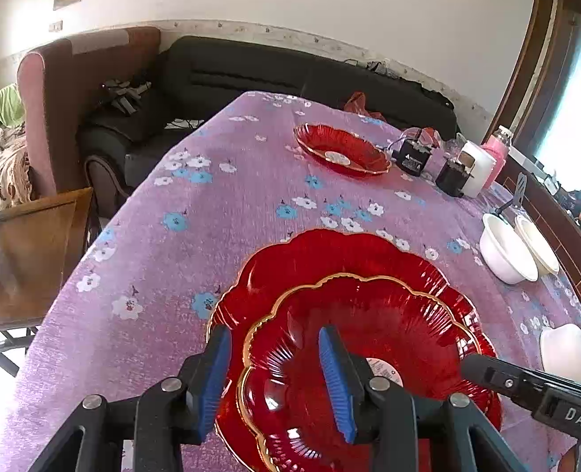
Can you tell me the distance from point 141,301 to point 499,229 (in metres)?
0.503

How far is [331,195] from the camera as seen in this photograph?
338 mm

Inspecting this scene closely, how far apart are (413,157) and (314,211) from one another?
298 mm

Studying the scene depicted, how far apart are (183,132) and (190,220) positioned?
3.830 ft

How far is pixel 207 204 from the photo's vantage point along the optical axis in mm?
256

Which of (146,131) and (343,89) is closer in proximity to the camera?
(146,131)

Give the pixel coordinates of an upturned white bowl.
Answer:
(567, 353)

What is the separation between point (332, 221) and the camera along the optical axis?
0.988 feet

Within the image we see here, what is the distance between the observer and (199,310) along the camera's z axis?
174mm

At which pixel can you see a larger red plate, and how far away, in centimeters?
[334,253], 19.9 centimeters

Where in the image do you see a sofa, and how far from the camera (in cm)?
(258,76), 132.9 cm

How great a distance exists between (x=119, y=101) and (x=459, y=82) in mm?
2047

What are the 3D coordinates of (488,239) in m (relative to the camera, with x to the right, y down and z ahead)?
(0.287, -0.003, 0.321)

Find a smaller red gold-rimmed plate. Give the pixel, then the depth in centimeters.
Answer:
(409, 338), 17.9 centimeters

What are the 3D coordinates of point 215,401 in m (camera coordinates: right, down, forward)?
(-0.025, 0.056, 0.078)

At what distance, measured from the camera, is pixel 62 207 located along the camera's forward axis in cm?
56.8

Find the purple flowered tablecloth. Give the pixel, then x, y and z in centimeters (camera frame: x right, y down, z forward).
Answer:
[209,209], at (-7.6, -2.6, 25.2)

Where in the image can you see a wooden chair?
(10, 236)

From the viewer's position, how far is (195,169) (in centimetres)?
29.2

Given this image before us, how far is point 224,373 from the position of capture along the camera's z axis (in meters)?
0.096

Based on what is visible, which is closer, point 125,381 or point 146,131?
point 125,381

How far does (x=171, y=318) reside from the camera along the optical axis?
16.2cm
